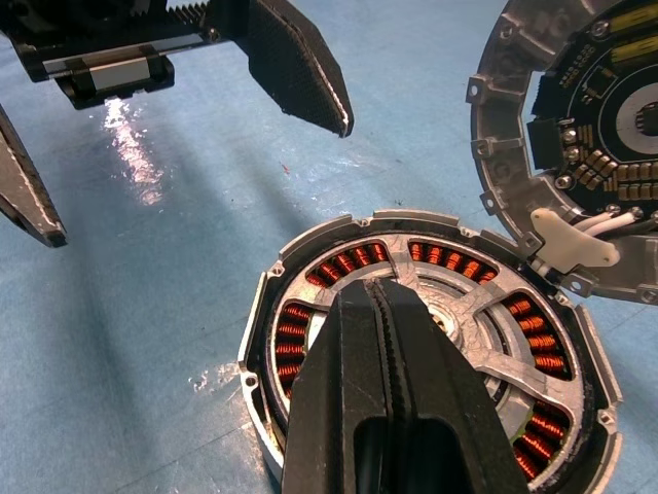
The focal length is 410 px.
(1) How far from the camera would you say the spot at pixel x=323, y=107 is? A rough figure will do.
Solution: 12 centimetres
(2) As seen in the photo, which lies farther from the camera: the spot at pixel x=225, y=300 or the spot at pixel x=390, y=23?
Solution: The spot at pixel x=390, y=23
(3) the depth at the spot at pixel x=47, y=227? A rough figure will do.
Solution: 9 centimetres
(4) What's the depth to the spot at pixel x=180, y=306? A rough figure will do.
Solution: 15 centimetres
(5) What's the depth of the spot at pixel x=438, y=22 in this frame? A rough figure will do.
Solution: 37 centimetres
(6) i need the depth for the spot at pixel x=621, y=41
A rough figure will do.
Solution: 9 centimetres
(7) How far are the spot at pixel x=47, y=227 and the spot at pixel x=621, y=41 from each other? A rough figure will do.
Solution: 13 centimetres
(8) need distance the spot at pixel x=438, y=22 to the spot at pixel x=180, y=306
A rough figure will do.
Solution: 36 centimetres
